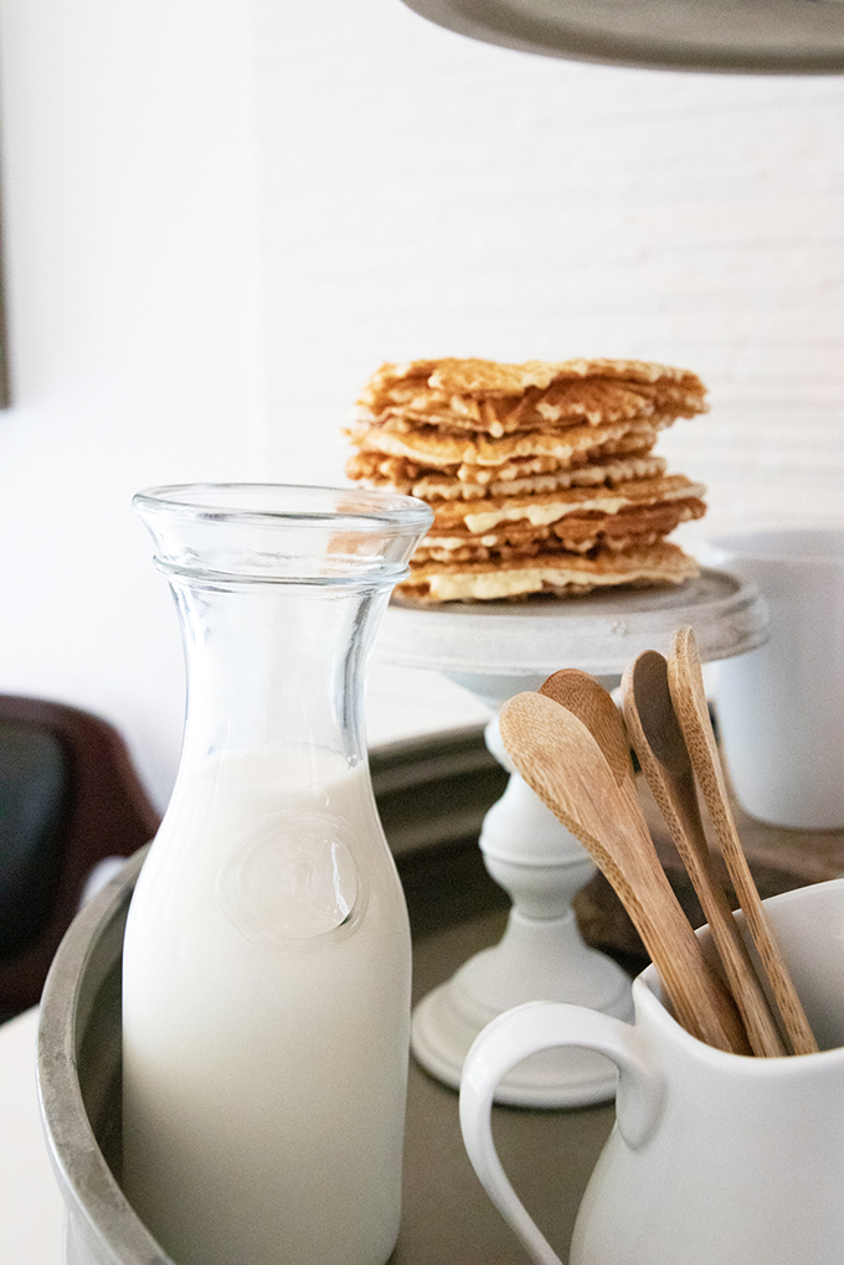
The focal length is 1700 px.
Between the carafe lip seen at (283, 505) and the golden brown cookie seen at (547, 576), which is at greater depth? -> golden brown cookie
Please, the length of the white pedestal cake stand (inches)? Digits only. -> 6.8
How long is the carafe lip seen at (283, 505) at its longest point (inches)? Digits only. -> 3.2
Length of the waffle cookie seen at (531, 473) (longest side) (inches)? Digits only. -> 4.8
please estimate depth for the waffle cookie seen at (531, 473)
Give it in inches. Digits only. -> 23.3
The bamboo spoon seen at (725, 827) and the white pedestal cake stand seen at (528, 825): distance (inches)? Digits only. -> 6.9
